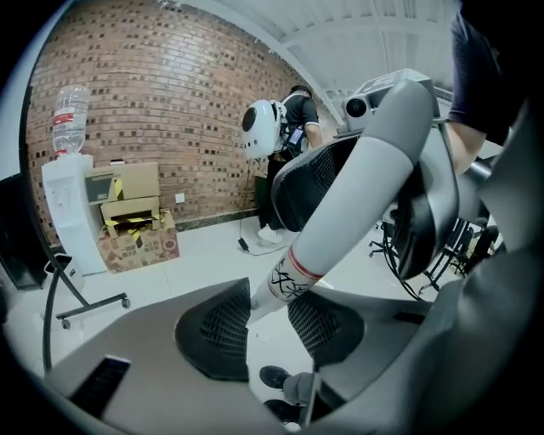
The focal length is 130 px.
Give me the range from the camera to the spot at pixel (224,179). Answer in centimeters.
about 142.8 centimeters
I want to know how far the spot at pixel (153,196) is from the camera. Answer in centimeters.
about 70.3 centimeters
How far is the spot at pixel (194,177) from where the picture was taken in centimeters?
about 117.0 centimeters
